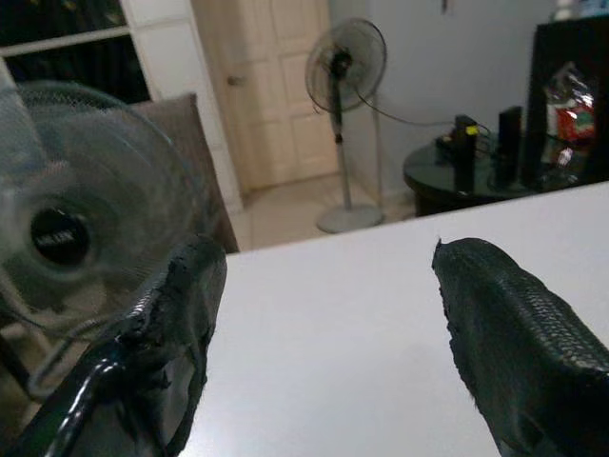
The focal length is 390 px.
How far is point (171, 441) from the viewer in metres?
0.067

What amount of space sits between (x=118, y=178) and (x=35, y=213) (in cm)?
13.8

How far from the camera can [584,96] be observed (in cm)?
122.4

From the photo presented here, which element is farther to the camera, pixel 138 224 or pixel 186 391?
pixel 138 224

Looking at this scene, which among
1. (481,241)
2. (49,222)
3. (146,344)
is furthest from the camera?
(49,222)

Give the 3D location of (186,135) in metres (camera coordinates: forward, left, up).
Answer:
(0.922, 0.279, 0.214)

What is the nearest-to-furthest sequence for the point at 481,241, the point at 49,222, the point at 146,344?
the point at 146,344
the point at 481,241
the point at 49,222

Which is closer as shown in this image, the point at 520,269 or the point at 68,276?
the point at 520,269

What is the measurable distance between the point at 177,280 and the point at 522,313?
0.063 meters

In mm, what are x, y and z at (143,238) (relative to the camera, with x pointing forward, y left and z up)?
(570, 237, -19)

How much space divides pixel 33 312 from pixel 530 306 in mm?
759

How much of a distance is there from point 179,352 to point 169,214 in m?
0.521

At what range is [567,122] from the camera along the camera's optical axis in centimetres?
126.3

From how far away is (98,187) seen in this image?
54.5 centimetres

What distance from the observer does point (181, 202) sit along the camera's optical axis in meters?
0.554

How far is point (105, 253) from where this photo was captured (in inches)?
22.66

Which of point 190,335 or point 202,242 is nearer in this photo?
point 190,335

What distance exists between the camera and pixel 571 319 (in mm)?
62

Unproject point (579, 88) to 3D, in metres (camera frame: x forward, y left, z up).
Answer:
(1.223, -0.879, 0.437)

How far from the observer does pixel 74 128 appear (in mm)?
527

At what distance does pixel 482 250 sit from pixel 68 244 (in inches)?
24.37

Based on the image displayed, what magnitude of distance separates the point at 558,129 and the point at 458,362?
1511 millimetres

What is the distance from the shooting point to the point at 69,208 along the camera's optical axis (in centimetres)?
55.2
